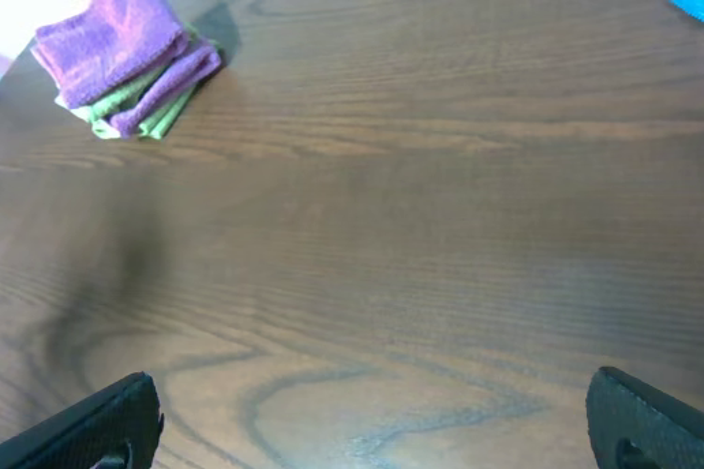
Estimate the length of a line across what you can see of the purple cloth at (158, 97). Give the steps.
True size ~ 14.4 cm
Opposite edges: (120, 133), (214, 47)
Apparent size = sqrt((214 - 120)**2 + (133 - 47)**2) = 127 px
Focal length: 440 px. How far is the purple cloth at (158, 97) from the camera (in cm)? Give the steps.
Distance = focal length * true size / apparent size = 440 * 14.4 / 127 = 49.9 cm
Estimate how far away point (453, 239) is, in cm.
31.2
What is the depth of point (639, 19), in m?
0.33
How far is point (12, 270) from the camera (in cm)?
51.5
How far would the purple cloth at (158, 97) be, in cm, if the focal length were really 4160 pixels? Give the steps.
Distance = focal length * true size / apparent size = 4160 * 14.4 / 127 = 471.7 cm
